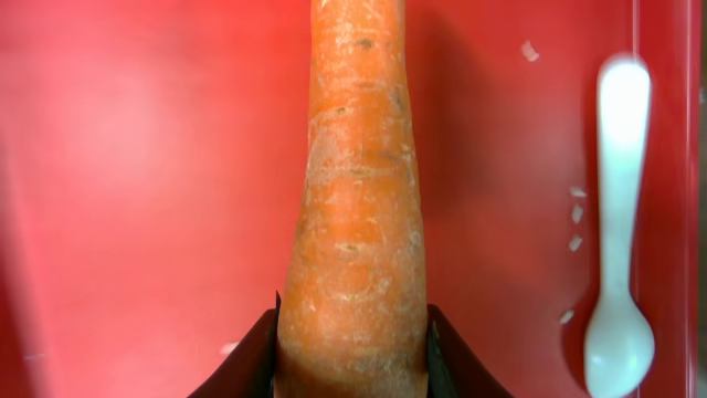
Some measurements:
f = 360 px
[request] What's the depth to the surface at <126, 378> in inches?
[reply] 5.8
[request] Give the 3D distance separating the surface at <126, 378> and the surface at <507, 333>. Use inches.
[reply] 6.5
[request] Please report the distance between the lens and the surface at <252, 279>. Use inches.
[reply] 5.8
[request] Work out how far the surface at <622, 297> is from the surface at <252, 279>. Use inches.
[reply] 6.4
